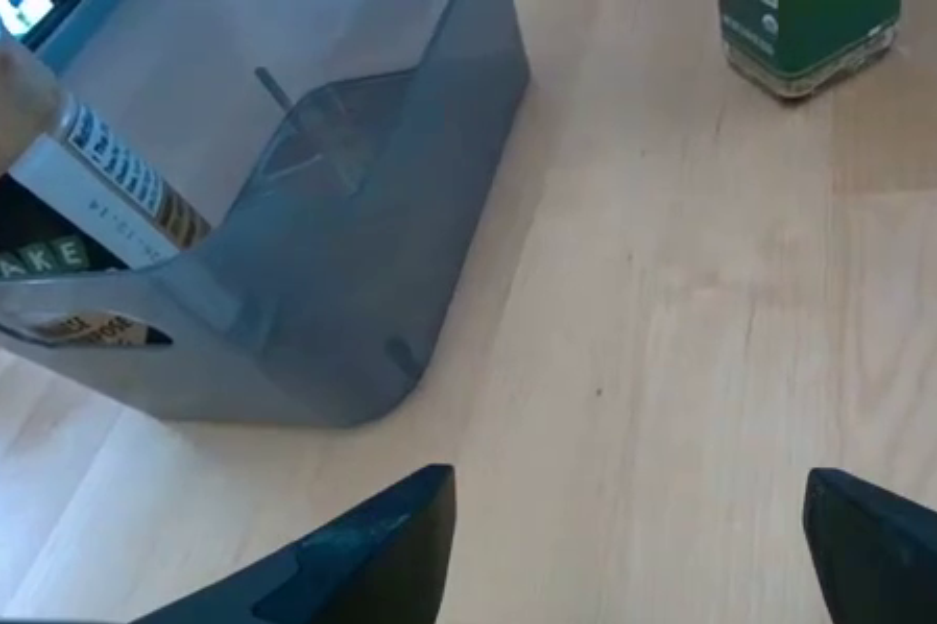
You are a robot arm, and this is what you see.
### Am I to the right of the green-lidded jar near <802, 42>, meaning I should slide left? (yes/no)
No.

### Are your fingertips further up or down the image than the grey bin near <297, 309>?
Down.

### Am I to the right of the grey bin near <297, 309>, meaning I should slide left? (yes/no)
Yes.

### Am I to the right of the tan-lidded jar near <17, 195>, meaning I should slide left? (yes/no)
Yes.

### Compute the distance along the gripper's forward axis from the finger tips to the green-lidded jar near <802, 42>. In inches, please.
Roughly 5.4 inches.

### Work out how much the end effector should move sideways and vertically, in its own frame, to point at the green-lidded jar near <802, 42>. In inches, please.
Right: 2.7 inches, up: 3.3 inches.

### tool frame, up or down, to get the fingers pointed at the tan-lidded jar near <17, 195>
Up.

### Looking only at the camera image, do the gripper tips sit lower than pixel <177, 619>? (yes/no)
No.

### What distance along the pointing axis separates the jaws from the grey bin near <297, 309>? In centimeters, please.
Roughly 6.2 centimeters.

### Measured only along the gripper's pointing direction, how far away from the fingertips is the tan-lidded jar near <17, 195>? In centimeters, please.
Roughly 6.5 centimeters.

